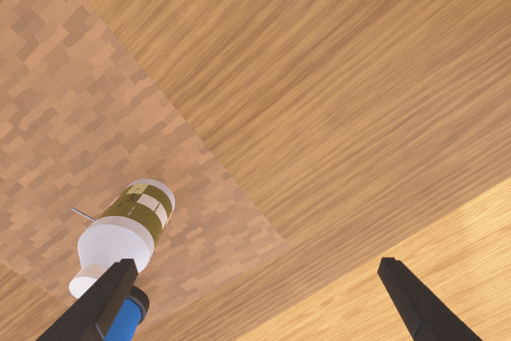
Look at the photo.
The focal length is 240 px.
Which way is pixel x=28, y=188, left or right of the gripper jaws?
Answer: Pixel x=28, y=188? left.
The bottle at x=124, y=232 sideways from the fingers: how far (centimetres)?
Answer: From here, 12.7 centimetres left.
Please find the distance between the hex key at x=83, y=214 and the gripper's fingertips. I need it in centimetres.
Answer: Something like 33.4 centimetres.
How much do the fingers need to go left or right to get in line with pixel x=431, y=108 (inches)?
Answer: 8.6 inches right, approximately.
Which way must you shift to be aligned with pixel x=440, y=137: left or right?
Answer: Easy: right.
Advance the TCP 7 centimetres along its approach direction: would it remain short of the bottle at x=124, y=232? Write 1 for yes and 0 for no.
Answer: 1
